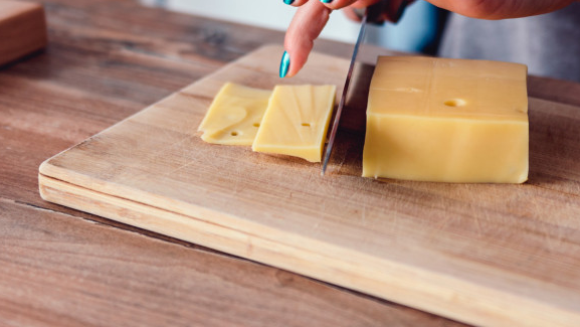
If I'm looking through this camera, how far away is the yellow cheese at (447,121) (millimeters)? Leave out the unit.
643
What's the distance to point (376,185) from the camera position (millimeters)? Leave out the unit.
650
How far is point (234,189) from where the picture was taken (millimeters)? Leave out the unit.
639
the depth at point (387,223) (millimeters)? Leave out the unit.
616
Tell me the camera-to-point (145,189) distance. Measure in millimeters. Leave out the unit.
635
